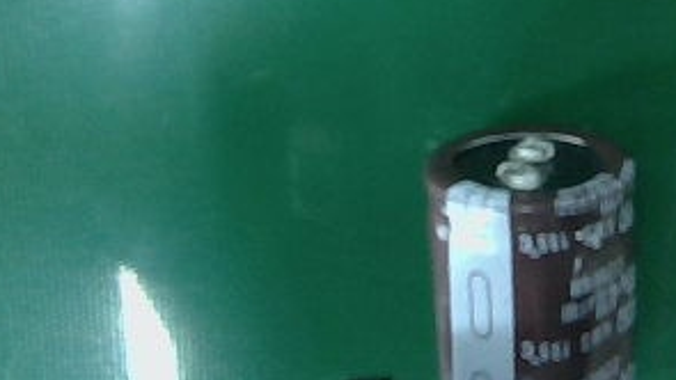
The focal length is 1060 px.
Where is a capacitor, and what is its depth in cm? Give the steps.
Location: (528, 204)
Endpoints: (439, 324), (633, 320)
Size in pixels = sqrt((633 - 439)^2 + (324 - 320)^2) = 194 px
Real size ≈ 2.8 cm
Depth = focal length * real size / size in pixels = 1060 * 2.8 / 194 = 15.3 cm
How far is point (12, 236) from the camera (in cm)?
16.8
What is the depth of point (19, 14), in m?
0.16
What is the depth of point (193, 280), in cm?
17.3
